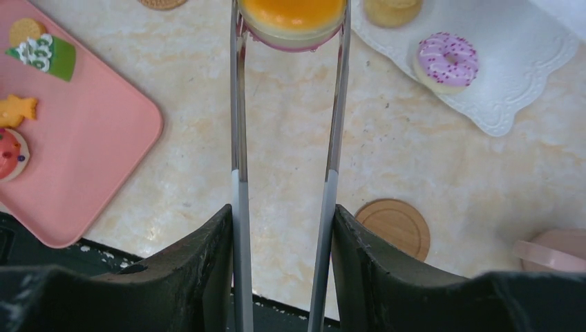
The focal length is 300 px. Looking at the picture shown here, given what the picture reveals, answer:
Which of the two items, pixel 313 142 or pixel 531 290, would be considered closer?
pixel 531 290

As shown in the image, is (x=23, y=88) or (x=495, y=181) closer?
(x=495, y=181)

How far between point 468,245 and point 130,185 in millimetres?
412

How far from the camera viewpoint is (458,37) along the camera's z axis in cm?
31.9

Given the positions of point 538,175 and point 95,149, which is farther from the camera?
point 95,149

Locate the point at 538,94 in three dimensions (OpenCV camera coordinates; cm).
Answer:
(26.8, -8.0, 32.2)

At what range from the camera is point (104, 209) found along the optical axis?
1.236ft

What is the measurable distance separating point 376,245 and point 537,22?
15.70 inches

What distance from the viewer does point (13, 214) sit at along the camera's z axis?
1.218 ft

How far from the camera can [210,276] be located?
0.284 ft

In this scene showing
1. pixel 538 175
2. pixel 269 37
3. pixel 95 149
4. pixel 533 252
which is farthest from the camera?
pixel 95 149

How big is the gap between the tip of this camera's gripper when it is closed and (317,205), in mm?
209

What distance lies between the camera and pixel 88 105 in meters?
0.385

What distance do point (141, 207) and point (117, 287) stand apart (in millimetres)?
370

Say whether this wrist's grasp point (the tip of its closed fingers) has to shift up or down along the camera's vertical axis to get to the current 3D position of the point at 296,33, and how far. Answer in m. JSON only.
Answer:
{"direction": "up", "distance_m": 0.092}

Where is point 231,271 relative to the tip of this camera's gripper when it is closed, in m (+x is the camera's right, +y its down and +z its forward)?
(-0.020, 0.021, -0.031)

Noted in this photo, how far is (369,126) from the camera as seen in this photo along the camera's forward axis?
356 millimetres

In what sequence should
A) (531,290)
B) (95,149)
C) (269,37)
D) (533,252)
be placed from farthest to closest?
(95,149), (533,252), (269,37), (531,290)

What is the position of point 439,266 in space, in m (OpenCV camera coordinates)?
(0.166, 0.112, 0.337)

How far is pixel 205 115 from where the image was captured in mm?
374

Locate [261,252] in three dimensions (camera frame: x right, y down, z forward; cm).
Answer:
(-3.8, 10.1, 35.6)

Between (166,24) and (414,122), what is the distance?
0.339 meters

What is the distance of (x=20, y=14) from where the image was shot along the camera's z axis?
15.85 inches

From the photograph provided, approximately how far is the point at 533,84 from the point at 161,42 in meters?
0.448

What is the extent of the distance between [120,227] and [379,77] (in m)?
0.370

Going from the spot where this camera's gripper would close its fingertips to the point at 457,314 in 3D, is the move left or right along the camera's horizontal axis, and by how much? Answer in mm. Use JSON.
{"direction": "right", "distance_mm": 27}

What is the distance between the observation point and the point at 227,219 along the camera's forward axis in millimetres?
119
